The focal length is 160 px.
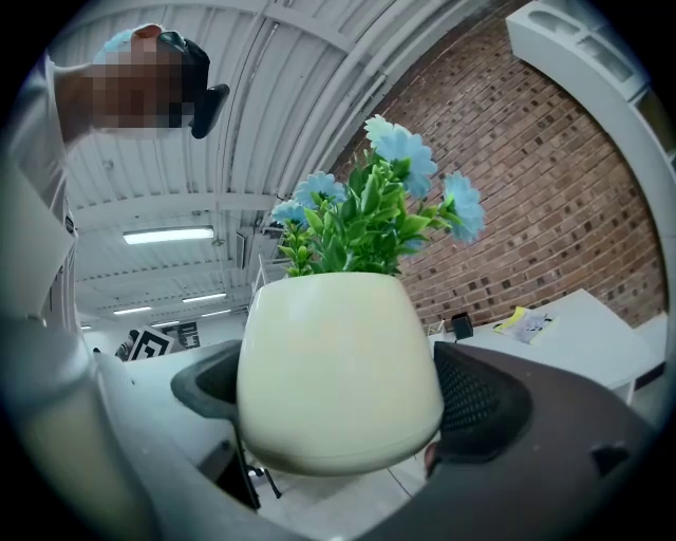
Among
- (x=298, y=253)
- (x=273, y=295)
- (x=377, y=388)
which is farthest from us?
(x=298, y=253)

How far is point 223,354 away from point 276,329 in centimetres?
2.9

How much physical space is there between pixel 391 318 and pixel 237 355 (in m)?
0.07

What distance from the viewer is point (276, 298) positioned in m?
0.07

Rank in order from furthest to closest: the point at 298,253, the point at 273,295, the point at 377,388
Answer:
the point at 298,253 > the point at 273,295 > the point at 377,388

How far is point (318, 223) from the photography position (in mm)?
97

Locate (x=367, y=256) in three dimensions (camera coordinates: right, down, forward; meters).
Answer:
(0.016, -0.007, 0.090)

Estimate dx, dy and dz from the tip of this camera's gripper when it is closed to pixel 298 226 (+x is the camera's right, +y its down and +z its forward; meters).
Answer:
(-0.022, -0.083, 0.003)

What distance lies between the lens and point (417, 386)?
0.05m

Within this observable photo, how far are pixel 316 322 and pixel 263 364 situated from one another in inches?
1.09

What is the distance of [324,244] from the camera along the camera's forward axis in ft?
0.30

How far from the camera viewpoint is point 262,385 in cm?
4.9

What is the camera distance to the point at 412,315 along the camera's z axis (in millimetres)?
68

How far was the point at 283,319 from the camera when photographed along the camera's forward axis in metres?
0.06

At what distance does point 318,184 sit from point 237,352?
0.377 ft

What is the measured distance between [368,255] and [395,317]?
4.1 centimetres

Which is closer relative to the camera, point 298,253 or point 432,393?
point 432,393

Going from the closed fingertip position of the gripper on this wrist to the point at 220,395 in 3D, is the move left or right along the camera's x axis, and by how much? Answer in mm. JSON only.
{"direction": "left", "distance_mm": 45}

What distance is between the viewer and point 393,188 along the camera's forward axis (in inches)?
3.34

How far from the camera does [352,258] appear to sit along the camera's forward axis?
0.09 metres

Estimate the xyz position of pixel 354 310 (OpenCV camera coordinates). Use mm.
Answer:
(6, 15, 58)

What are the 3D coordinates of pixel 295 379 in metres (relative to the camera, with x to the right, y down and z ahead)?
(-0.015, 0.038, 0.047)

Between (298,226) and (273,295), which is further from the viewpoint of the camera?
(298,226)

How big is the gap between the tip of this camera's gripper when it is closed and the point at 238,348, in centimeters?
6.1

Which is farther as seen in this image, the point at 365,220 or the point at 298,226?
the point at 298,226
